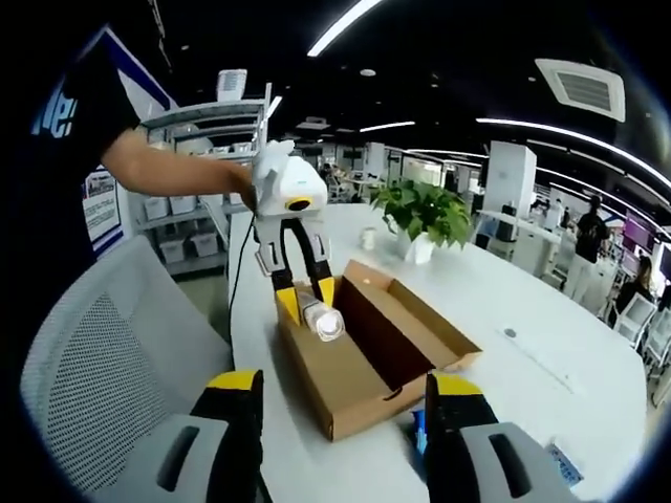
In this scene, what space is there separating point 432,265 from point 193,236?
97.05 inches

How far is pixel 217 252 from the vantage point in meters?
2.322

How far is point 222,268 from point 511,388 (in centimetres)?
272.3

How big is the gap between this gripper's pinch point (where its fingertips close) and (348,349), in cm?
28.6

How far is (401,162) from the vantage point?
230.66 inches

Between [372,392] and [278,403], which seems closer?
[278,403]

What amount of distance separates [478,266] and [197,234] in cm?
266.6

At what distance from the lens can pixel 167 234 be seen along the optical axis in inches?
83.91

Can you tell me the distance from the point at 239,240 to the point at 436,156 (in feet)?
20.821

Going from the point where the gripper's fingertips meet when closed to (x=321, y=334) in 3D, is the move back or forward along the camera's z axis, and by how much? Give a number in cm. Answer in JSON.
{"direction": "forward", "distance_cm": 7.8}

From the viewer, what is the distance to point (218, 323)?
4.999ft

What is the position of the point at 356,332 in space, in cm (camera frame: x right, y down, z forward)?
(2.5, 12.6, 43.2)

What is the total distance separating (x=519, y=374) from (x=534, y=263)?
2.886m

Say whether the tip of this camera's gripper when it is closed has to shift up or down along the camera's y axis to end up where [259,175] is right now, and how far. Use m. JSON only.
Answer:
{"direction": "up", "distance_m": 0.146}

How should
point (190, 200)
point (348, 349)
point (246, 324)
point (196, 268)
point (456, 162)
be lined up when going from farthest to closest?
point (456, 162)
point (196, 268)
point (190, 200)
point (246, 324)
point (348, 349)

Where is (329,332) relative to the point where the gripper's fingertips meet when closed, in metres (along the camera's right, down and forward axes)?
(-0.025, 0.005, 0.079)

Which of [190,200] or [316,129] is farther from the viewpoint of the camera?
[316,129]

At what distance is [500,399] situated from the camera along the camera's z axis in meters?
0.273

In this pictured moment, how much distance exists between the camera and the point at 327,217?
1374mm

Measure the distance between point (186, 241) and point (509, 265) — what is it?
285.8 centimetres

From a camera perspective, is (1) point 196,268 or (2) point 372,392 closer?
(2) point 372,392

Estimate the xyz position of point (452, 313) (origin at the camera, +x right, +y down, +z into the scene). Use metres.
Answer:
(0.278, 0.113, 0.517)

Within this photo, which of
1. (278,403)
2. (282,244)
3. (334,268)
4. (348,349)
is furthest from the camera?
(334,268)

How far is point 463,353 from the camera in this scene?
36.3 cm

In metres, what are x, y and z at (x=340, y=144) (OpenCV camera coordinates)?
(-0.122, -3.771, 5.882)

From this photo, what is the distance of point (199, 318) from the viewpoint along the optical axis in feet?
1.027

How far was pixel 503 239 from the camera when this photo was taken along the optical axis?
137.68 inches
